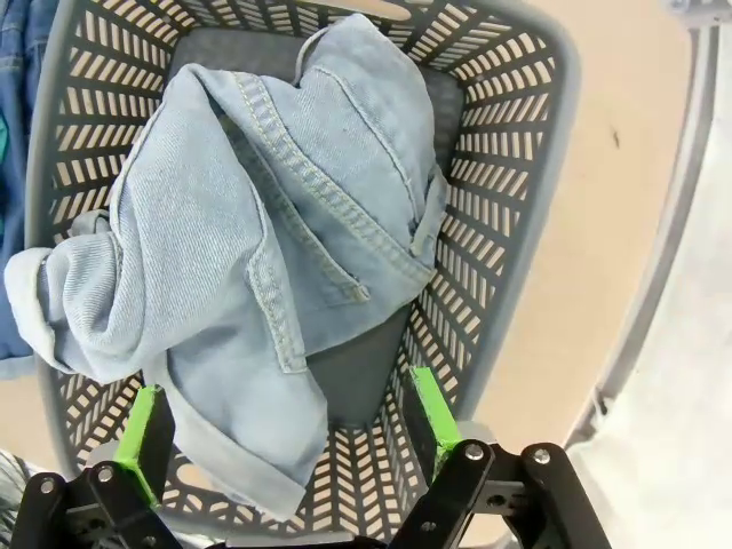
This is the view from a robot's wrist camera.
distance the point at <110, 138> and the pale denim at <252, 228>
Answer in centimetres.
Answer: 11.9
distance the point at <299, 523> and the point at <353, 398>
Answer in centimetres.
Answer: 11.8
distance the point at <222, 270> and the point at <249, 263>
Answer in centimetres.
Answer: 1.4
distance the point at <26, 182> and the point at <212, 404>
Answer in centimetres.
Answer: 14.7
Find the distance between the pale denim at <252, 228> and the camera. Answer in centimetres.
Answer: 16.9
